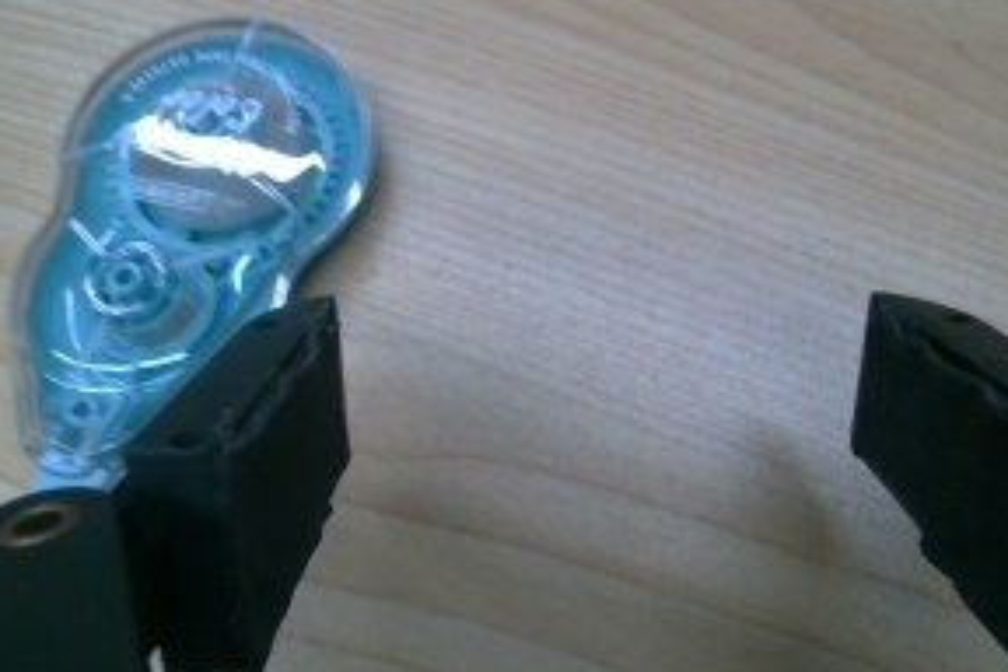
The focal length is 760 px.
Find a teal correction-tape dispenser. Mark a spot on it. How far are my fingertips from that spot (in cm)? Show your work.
Where the fingertips would meet: at (594, 330), depth ≈ 11.2 cm
Teal correction-tape dispenser: at (218, 155), depth ≈ 12.6 cm
Forward = object depth - fingertip depth = 12.6 - 11.2 = 1.4 cm
Right of the fingertips ≈ -6.1 cm
Down from the fingertips ≈ -2.8 cm
Straight-line distance = √(forward² + right² + down²) = √(1.4² + (-6.1)² + (-2.8)²) = 6.9 cm
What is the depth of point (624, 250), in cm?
13.5
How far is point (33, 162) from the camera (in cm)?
14.2
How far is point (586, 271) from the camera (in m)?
0.133
